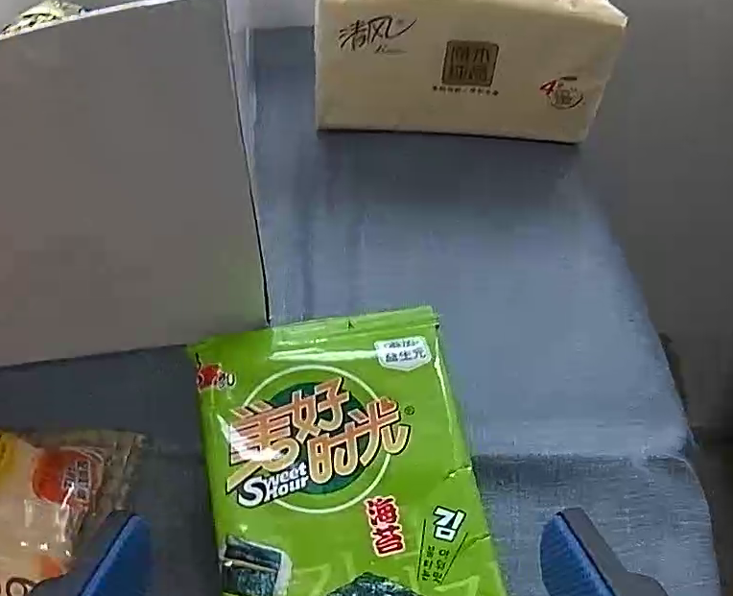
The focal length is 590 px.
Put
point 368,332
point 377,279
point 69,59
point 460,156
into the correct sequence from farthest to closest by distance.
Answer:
point 460,156
point 377,279
point 368,332
point 69,59

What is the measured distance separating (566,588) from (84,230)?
0.616 feet

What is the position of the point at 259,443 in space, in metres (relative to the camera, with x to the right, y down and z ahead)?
(-0.034, 0.046, 0.182)

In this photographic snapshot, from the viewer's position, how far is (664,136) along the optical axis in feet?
1.477

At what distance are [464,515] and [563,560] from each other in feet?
0.244

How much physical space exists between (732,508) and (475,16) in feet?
2.799

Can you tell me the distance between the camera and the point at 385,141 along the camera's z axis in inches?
11.42

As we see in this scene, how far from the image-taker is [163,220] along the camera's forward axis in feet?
0.650

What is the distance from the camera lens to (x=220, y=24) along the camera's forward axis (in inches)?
5.80

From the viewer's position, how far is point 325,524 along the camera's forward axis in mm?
168

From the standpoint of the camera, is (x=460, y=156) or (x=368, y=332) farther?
(x=460, y=156)

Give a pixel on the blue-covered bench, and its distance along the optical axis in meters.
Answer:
(592, 369), 0.210 meters

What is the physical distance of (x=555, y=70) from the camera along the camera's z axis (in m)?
0.278

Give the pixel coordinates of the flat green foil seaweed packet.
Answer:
(361, 561)

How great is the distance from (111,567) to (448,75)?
26.8cm

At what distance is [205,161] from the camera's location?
18.4 cm

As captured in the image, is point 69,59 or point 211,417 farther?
point 211,417

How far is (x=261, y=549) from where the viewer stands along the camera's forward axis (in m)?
0.162

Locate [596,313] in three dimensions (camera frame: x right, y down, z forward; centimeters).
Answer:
(9.3, 0.5, 22.8)
